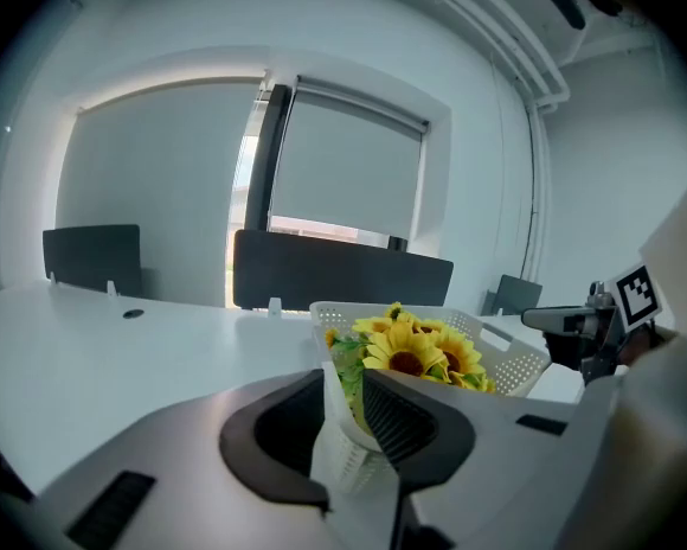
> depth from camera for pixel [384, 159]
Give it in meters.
0.794 meters or so.
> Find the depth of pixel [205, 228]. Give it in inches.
That's 23.1 inches.
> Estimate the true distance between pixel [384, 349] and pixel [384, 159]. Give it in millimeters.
roughly 909 millimeters
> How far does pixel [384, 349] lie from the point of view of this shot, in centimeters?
About 17.8 centimeters.
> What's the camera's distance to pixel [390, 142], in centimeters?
Its depth is about 78.4 centimeters.
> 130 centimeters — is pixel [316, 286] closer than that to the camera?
yes
